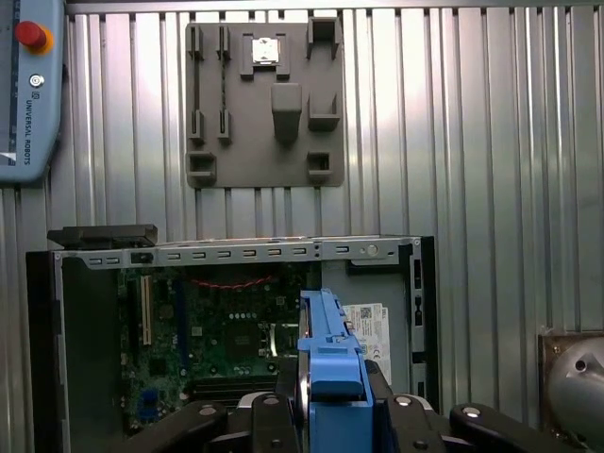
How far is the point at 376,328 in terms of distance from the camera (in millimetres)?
344

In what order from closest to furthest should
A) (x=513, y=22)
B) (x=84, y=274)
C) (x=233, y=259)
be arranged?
(x=233, y=259) < (x=84, y=274) < (x=513, y=22)

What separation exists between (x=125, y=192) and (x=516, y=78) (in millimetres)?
553

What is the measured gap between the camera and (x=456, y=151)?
50.6 cm

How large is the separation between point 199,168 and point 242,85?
0.406ft

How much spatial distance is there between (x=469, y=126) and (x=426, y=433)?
1.630 feet

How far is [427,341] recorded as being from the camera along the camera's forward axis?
33.5 cm

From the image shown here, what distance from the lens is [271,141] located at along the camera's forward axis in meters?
0.491

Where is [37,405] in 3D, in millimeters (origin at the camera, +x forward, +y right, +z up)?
(322, -231, -152)

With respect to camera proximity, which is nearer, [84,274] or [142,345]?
[84,274]

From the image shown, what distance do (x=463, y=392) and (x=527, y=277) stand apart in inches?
7.05

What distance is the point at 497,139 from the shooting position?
508 mm

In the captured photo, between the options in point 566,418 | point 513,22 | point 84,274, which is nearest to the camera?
point 84,274

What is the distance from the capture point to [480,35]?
1.667 feet

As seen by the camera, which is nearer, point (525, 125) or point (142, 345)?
point (142, 345)

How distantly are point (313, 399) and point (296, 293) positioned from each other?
0.364m

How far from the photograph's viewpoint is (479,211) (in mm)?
507

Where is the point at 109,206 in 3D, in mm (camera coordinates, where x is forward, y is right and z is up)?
(490, -255, 33)

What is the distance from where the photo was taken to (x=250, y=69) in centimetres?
47.8

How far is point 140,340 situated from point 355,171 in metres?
0.354

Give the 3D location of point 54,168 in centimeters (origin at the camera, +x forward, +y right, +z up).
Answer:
(48.6, -32.6, 8.3)

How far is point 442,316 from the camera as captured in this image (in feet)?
1.656

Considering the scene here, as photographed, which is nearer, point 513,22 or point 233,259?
point 233,259
